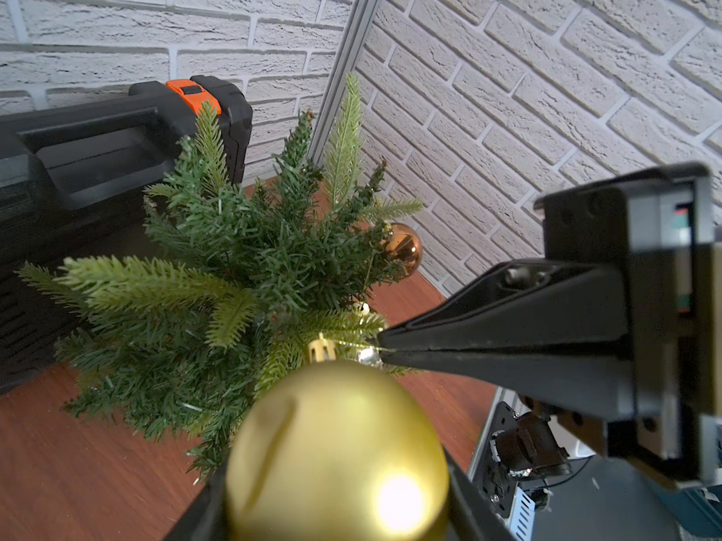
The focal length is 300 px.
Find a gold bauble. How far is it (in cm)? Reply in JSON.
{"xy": [338, 470], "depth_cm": 6.4}
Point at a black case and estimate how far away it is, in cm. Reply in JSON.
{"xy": [46, 201], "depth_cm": 24.3}
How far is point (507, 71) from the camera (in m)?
0.565
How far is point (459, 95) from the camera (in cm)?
63.1
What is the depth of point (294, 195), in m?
0.203
